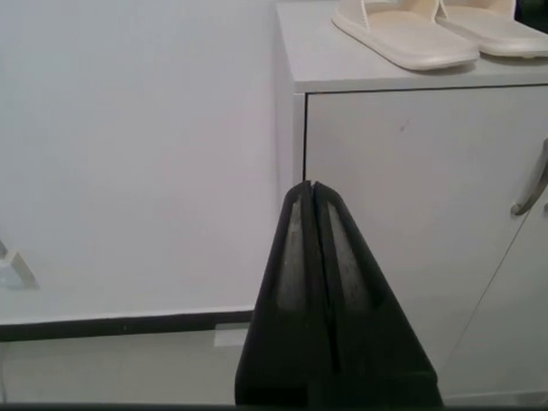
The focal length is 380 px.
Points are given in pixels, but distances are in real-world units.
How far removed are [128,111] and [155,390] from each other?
2.249 ft

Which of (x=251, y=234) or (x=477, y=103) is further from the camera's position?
(x=251, y=234)

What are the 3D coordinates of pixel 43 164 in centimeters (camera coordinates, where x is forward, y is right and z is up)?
(70.2, -43.1, 7.6)

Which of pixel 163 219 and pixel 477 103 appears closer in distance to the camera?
pixel 477 103

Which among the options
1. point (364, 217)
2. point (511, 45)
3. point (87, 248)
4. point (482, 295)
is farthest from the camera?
point (87, 248)

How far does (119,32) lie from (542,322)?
83.1 centimetres

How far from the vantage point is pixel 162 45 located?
0.60 metres

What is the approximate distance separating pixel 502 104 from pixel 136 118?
55.9 cm

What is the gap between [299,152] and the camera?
37.2 centimetres

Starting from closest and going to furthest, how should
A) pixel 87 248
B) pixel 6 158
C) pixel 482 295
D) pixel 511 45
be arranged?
pixel 511 45 < pixel 482 295 < pixel 6 158 < pixel 87 248

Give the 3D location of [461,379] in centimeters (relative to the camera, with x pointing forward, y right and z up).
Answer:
(72.5, 37.1, -34.4)

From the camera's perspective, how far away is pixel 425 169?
1.326 feet

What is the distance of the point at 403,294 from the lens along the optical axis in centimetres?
54.1

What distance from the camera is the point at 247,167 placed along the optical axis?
0.73m

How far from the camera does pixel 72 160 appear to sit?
27.64 inches

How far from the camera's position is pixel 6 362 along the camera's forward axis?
0.96 metres

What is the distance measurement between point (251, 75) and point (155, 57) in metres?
0.16

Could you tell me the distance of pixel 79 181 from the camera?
730 mm

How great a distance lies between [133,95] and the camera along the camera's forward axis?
0.64 meters

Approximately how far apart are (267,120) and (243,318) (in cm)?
56.5

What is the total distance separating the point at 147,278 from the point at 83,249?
0.16 meters

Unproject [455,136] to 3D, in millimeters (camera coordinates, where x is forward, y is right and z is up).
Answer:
(383, 187, 72)
